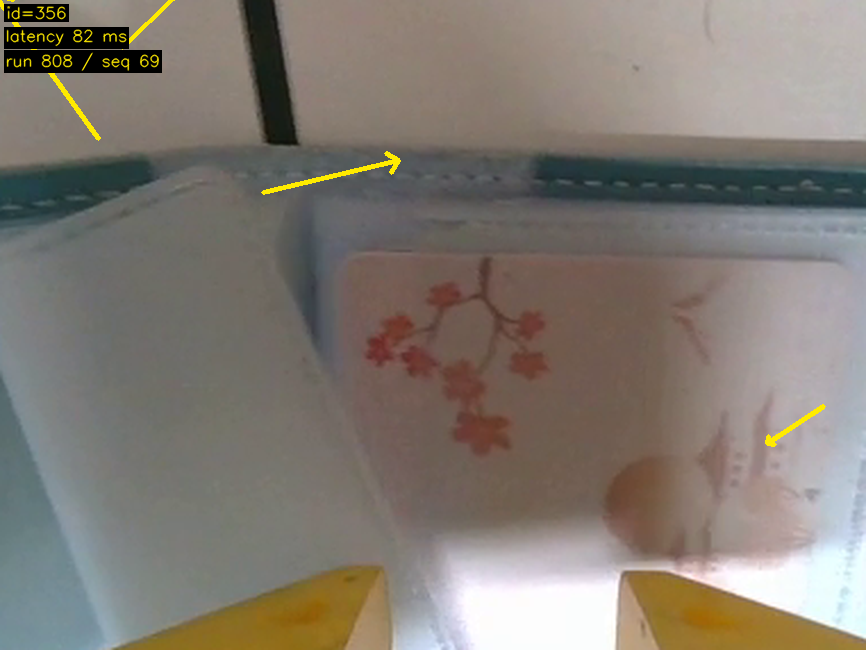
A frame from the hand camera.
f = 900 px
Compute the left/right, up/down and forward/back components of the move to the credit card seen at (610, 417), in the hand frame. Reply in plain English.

Estimate: 0.013 m to the right, 0.012 m up and 0.019 m forward.

